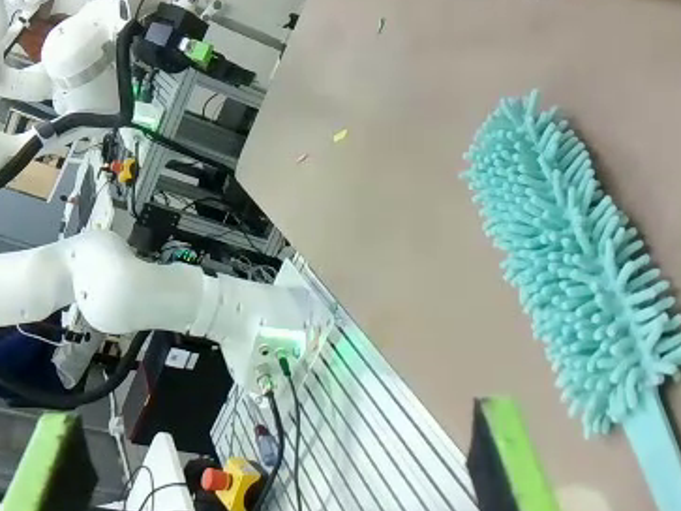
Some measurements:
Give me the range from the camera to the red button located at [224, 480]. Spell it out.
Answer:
Forty-three inches
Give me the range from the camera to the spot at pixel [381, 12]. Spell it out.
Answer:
Thirty-six inches
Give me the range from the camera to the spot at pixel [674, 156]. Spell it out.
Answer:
Nineteen inches
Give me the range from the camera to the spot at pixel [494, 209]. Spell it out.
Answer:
Twenty-three inches
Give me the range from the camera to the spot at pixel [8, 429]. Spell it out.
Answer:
One hundred sixty-seven inches
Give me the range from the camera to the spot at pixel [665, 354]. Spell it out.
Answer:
Seventeen inches
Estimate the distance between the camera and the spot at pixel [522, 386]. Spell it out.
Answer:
Twenty-two inches
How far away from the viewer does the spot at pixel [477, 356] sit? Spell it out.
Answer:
Twenty-four inches
